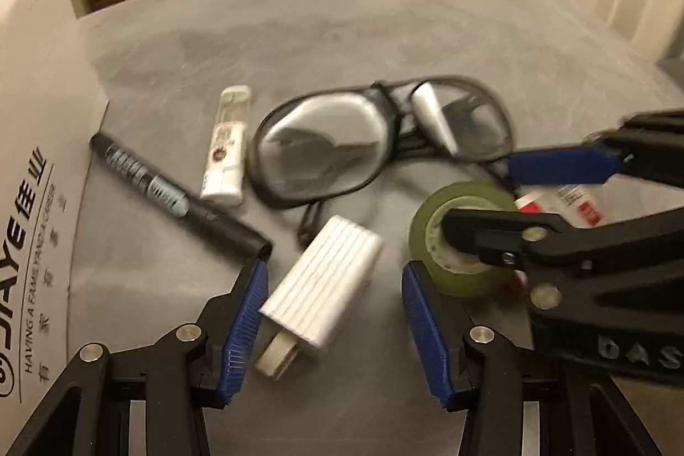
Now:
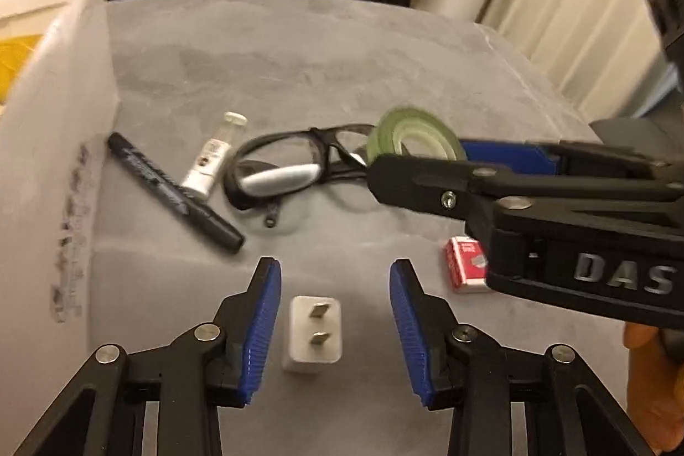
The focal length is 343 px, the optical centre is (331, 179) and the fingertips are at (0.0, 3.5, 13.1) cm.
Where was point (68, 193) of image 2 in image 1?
[16, 208]
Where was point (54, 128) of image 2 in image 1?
out of view
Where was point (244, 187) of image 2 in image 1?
[270, 175]
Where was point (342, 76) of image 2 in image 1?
[377, 30]
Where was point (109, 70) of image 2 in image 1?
[82, 62]
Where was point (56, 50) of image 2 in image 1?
out of view
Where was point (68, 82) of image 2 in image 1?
out of view
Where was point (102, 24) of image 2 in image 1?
[63, 8]
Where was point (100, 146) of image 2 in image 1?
[78, 151]
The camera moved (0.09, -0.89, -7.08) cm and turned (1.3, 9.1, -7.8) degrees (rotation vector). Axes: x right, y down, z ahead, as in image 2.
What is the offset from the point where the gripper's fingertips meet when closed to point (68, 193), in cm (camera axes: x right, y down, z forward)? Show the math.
Match in image 1: (16, 208)
Lens distortion: too large to triangulate
Depth ≈ 13.5 cm
Right of the camera ≈ -13.2 cm
Down from the camera ≈ 0.7 cm
From the fingertips = (right, down, depth) - fingertips = (-13.2, 0.7, 13.5) - (0.0, 3.5, 13.1) = (-13.2, -2.8, 0.4) cm
If I closed now, would that point be between the fingertips? no
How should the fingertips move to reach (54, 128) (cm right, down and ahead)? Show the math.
Match in image 1: out of view, so can't triangulate
Depth ≈ 11.8 cm
Right of the camera ≈ -12.8 cm
Down from the camera ≈ -2.4 cm
From the fingertips = (right, down, depth) - fingertips = (-12.8, -2.4, 11.8) - (0.0, 3.5, 13.1) = (-12.8, -5.9, -1.3) cm
If I closed now, would that point be between the fingertips? no
